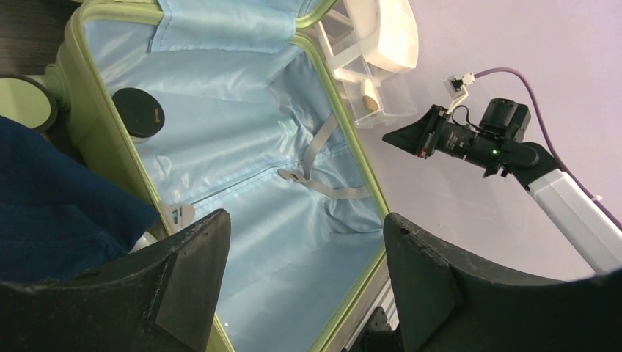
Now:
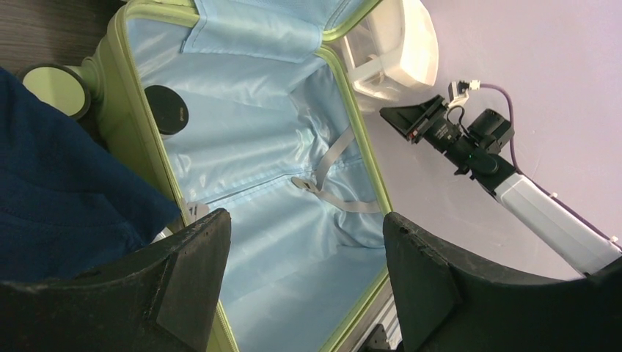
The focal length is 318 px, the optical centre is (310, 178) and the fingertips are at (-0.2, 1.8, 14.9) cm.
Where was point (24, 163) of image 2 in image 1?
out of view
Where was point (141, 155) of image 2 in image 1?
[113, 160]
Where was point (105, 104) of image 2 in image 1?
[73, 112]
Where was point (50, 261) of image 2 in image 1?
[25, 278]
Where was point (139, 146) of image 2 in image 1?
[112, 152]
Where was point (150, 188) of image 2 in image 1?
[125, 193]
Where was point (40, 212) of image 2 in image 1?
[9, 229]
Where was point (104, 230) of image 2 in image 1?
[80, 241]
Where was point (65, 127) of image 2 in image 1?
[26, 140]
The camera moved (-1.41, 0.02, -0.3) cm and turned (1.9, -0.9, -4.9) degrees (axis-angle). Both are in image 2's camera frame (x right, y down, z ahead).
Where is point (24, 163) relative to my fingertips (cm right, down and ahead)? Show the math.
Same point in image 1: out of view, so can't triangulate
Depth by eye ≈ 20.0 cm
Right of the camera ≈ -18.3 cm
Down from the camera ≈ -1.0 cm
Offset = (right, down, depth) - fingertips = (-18.3, -1.0, 20.0) - (-0.2, 1.8, 14.9) = (-18.1, -2.8, 5.1) cm
Would closing now pinch that exact spot? no
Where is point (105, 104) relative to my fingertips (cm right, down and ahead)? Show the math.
Same point in image 1: (73, 112)
Lens distortion: small
With the camera's turn undone = (73, 112) rotated by (-1.9, 0.9, 4.9) degrees = (88, 104)
Parallax in x = 88 - 105 = -17 px
Pixels from centre = 88 - 310 = -222 px
Depth = (focal length * move right - pixels from centre * move ahead) / parallax = (318 * (-1.41) - (-222) * (-0.3)) / (-17) = (-448.38 - 66.6) / (-17) = -514.98 / (-17) = 30.3 cm
Right of the camera ≈ -19.8 cm
Down from the camera ≈ -7.1 cm
Offset = (right, down, depth) - fingertips = (-19.8, -7.1, 30.3) - (-0.2, 1.8, 14.9) = (-19.6, -8.9, 15.4) cm
Would closing now pinch that exact spot? no
